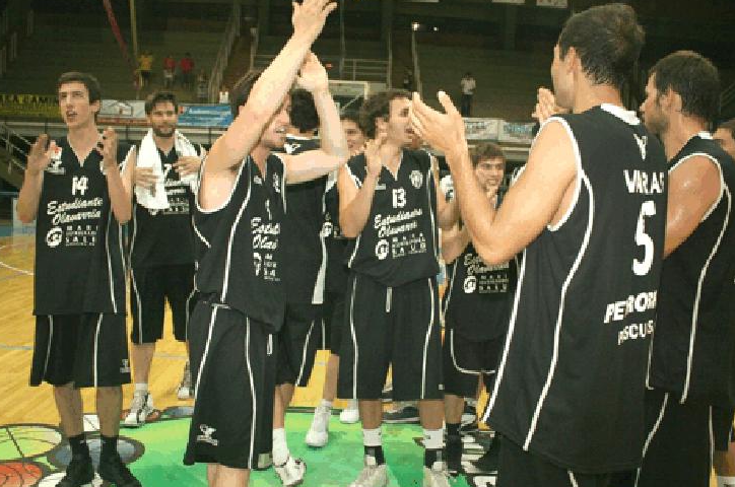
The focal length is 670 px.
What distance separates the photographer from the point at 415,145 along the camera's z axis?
412 cm

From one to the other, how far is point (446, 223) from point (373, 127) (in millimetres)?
761

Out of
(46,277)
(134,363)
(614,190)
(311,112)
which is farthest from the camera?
(134,363)

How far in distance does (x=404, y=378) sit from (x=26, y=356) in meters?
4.59

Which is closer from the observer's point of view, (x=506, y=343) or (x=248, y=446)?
(x=506, y=343)

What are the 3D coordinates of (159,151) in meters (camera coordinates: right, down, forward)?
(-1.67, -0.74, 5.35)

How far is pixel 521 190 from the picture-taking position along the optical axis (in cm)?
185

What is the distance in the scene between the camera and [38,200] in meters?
3.78

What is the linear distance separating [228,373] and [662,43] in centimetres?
2573

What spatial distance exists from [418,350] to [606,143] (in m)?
2.23

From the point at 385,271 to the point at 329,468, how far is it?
1425mm

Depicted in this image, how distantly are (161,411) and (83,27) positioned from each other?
24804mm

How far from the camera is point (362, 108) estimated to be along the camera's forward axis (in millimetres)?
4249

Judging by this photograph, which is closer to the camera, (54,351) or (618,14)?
(618,14)

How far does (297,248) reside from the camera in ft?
14.4

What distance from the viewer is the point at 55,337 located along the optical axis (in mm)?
3790

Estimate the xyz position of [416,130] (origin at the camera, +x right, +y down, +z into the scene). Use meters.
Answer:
(0.16, -0.36, 2.13)

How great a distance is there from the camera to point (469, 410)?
5.22 m

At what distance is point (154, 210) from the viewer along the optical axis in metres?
5.28

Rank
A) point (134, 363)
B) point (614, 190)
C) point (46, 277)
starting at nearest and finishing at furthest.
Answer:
1. point (614, 190)
2. point (46, 277)
3. point (134, 363)

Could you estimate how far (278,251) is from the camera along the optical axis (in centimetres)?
297

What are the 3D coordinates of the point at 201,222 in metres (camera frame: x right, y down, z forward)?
(-0.70, -0.09, 2.79)

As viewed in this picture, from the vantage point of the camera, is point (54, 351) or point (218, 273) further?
point (54, 351)
